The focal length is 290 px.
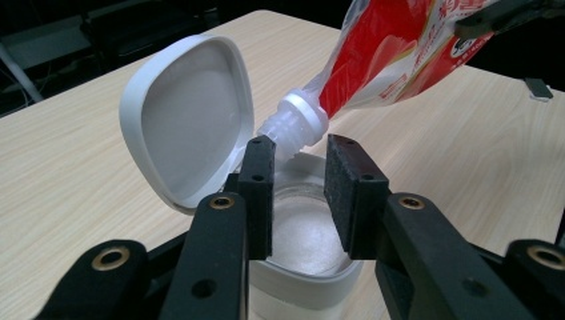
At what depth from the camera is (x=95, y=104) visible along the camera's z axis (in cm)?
41.3

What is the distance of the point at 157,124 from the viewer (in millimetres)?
118

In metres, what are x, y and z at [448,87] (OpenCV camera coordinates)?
(0.233, -0.103, 0.404)

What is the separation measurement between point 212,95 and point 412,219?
11.5 cm

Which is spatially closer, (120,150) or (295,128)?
(295,128)

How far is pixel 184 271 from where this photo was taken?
2.11 inches

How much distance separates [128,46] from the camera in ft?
3.511

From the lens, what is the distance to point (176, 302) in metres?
0.048

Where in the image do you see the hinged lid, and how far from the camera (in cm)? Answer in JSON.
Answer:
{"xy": [185, 114], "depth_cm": 13.4}

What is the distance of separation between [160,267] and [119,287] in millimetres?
16

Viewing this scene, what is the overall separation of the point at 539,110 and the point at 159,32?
119.5 centimetres

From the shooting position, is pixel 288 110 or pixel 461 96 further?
pixel 461 96

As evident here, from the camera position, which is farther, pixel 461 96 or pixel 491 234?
pixel 461 96

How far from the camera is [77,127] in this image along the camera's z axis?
377 millimetres

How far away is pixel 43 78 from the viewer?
4.848ft

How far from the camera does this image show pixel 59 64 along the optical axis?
5.215 feet

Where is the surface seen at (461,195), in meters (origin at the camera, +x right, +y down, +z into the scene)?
(0.172, 0.034, 0.277)

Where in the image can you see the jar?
(293, 266)

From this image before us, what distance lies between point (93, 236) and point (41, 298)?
0.056 meters
